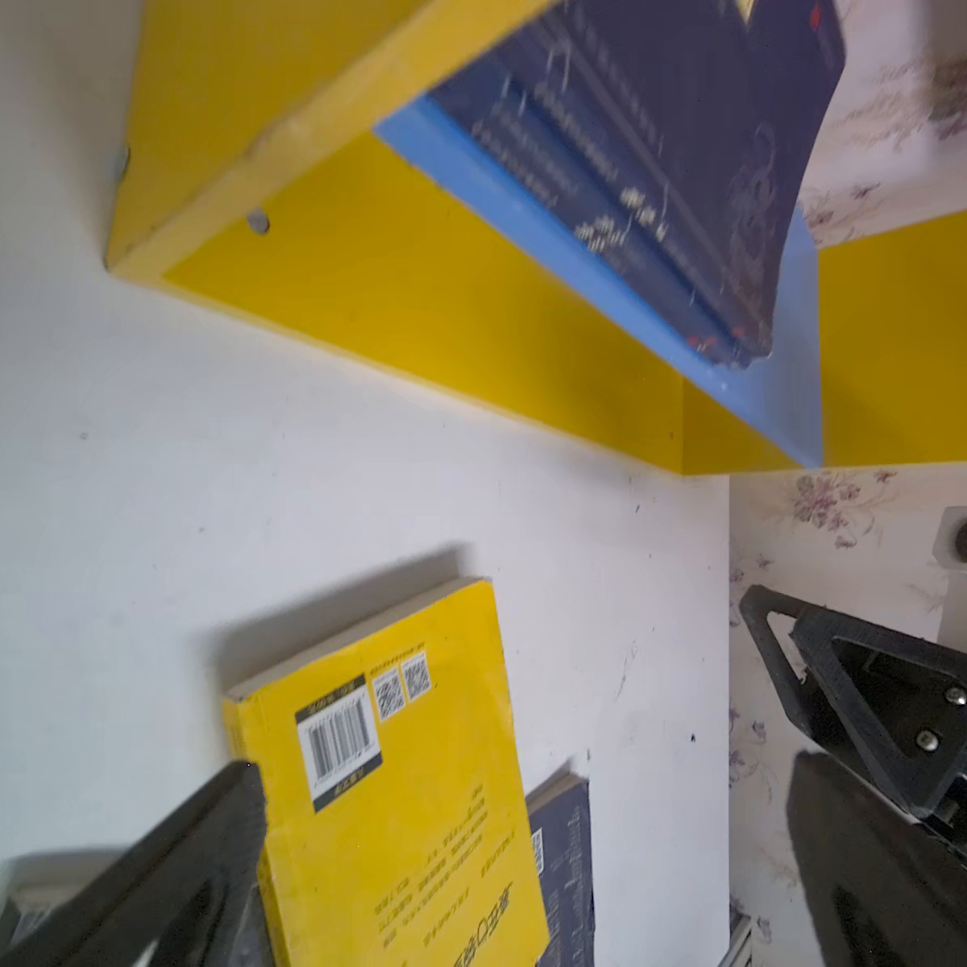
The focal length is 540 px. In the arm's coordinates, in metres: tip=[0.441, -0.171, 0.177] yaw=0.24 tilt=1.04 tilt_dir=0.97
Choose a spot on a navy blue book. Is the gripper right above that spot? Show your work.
Navy blue book: pixel (680, 95)
Spot straight below the gripper: (158, 674)
Gap right in the image ≈ 0.050 m
Gap up in the image ≈ 0.155 m
Image right, in the arm's axes = (cos(yaw), sin(yaw)) = (cos(0.24), sin(0.24)) = (0.971, 0.238)
Image up, in the arm's axes = (-sin(yaw), cos(yaw)) = (-0.238, 0.971)
Move = gap right × image right + gap up × image up = 0.050 × (0.971, 0.238) + 0.155 × (-0.238, 0.971) = (0.012, 0.162) m
Target = tip + move = (0.441, -0.171) + (0.012, 0.162) = (0.453, -0.009) m
Distance to move = √(0.012² + 0.162²) = 0.162 m
Lined up (within 0.02 m)? 0.162 ≥ 0.02, so no
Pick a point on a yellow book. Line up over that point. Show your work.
Yellow book: pixel (374, 727)
Spot straight below the gripper: (158, 674)
Gap right in the image ≈ 0.079 m
Gap up in the image ≈ -0.031 m
Image right, in the arm's axes = (cos(yaw), sin(yaw)) = (cos(0.24), sin(0.24)) = (0.971, 0.238)
Image up, in the arm's axes = (-sin(yaw), cos(yaw)) = (-0.238, 0.971)
Move = gap right × image right + gap up × image up = 0.079 × (0.971, 0.238) + (-0.031) × (-0.238, 0.971) = (0.084, -0.011) m
Target = tip + move = (0.441, -0.171) + (0.084, -0.011) = (0.525, -0.182) m
Distance to move = √(0.084² + (-0.011)²) = 0.085 m
Lined up before the move (within 0.02 m)? 0.085 ≥ 0.02, so no
